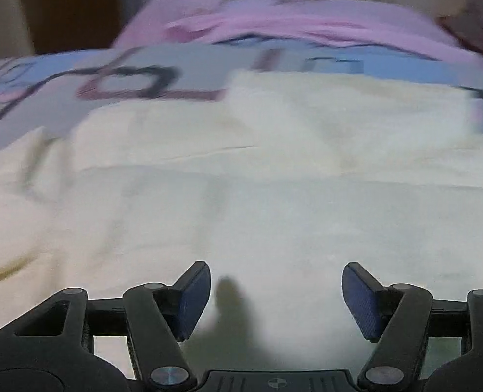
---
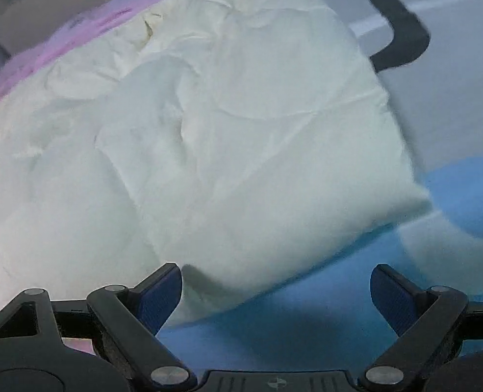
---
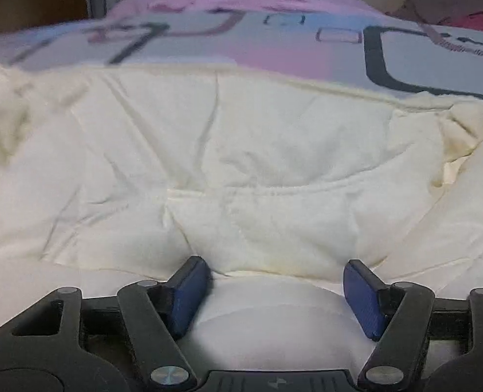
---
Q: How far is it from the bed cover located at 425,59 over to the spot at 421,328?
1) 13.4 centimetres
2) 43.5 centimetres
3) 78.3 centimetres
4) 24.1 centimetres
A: 2
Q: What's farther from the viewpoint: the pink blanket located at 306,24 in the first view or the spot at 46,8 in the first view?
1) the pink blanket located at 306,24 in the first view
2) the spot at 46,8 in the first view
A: 2
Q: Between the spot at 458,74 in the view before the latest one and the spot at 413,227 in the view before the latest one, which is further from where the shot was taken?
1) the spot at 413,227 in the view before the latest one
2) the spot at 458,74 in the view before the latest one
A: 2
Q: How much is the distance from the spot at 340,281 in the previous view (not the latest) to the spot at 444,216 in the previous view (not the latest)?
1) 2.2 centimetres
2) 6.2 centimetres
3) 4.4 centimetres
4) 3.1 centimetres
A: 2
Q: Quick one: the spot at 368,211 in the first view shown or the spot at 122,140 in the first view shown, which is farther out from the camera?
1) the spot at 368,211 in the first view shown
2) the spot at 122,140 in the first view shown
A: 2
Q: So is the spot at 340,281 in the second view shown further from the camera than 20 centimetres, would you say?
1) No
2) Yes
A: 1
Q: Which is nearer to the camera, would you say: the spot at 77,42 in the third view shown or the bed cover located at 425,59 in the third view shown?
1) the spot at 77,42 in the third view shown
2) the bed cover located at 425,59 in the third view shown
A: 2
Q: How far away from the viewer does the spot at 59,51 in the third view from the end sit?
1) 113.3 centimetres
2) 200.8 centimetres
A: 2
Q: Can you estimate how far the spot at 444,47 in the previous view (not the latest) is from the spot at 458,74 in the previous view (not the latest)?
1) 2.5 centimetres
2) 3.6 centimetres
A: 2
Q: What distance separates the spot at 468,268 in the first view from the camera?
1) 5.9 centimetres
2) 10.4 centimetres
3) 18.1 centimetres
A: 3
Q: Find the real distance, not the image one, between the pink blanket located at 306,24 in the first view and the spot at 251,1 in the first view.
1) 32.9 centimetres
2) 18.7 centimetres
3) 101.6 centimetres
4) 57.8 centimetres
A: 2
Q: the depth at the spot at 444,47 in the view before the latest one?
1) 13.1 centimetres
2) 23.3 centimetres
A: 2
